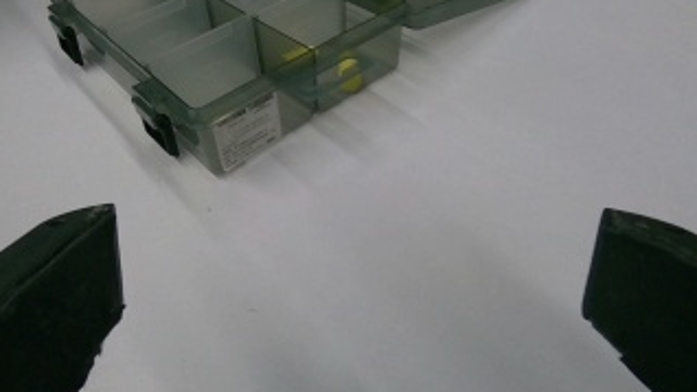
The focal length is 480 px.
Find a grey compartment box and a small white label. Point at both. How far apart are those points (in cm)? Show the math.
Grey compartment box: at (244, 16), depth ≈ 24.3 cm
Small white label: at (248, 132), depth ≈ 22.1 cm
Offset across the image ≈ 6.2 cm
Depth offset = 24.3 - 22.1 = 2.2 cm
Straight-line distance = √(offset across the image² + depth offset²) = √(6.2² + 2.2²) = 6.6 cm
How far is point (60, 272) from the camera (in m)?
0.069
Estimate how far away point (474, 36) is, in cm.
29.2
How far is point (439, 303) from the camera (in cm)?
17.4
